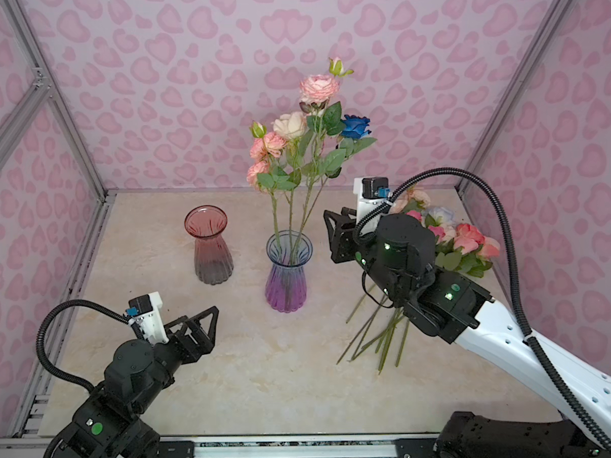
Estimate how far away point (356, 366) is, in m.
0.87
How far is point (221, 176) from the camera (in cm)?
122.9
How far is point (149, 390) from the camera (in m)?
0.60
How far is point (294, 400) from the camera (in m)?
0.82
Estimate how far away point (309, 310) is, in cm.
96.2
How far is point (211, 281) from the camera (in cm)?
99.5
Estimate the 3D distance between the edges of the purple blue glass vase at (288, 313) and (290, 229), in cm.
23.7
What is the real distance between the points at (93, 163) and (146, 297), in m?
0.69
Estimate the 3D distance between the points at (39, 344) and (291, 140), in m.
0.56
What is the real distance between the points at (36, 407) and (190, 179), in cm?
73.0
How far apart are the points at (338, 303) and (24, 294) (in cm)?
76.4
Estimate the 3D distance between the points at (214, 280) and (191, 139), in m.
0.43
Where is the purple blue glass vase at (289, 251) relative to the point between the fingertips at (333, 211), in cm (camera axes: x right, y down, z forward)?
-6.8, 8.7, 17.7
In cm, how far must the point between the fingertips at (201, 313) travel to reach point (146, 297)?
12.8
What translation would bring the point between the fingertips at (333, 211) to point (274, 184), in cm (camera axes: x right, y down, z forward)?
-10.7, -5.7, 6.8
